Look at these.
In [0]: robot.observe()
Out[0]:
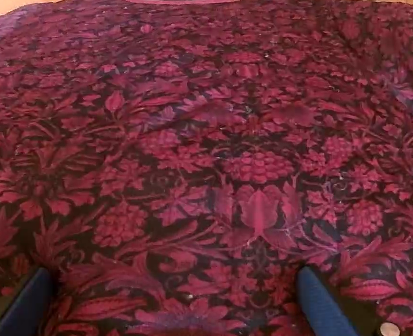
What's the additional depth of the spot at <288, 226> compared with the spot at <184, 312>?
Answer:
Roughly 2.6 cm.
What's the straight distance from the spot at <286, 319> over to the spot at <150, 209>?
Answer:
~7.1 cm
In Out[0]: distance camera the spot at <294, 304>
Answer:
Estimated at 10.2 cm.
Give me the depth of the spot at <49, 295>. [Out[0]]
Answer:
Approximately 9.3 cm.
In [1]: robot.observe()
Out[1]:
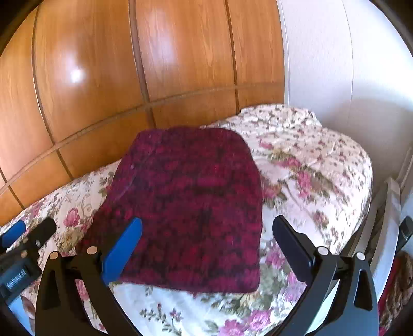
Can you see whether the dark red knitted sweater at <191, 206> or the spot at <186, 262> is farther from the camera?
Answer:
The dark red knitted sweater at <191, 206> is the farther one.
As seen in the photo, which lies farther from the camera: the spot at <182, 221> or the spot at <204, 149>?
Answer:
The spot at <204, 149> is deeper.
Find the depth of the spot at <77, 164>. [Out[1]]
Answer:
Roughly 49.3 cm.
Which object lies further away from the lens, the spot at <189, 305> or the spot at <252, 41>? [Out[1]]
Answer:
That's the spot at <252, 41>.
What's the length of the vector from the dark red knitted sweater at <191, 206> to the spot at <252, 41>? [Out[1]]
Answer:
approx 83.0 cm
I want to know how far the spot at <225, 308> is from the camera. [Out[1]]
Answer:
Looks like 15.5 cm.
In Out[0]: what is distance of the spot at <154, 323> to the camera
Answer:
That's 9.1 cm.
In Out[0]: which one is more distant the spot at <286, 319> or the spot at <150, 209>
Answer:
Farther: the spot at <150, 209>
